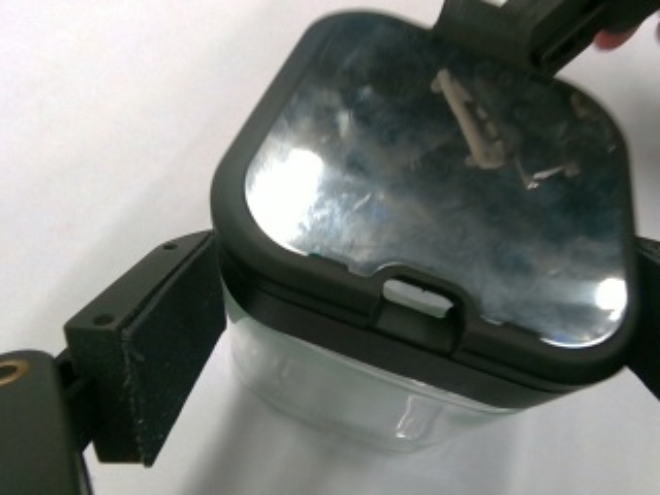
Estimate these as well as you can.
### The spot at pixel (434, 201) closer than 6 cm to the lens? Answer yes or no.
No.

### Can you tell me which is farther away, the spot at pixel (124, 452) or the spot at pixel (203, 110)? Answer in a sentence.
That's the spot at pixel (203, 110).

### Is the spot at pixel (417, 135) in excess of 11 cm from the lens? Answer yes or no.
No.

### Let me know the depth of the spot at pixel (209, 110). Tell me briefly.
About 19.9 cm.

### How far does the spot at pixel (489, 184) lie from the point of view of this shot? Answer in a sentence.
It's roughly 8.0 cm from the lens.

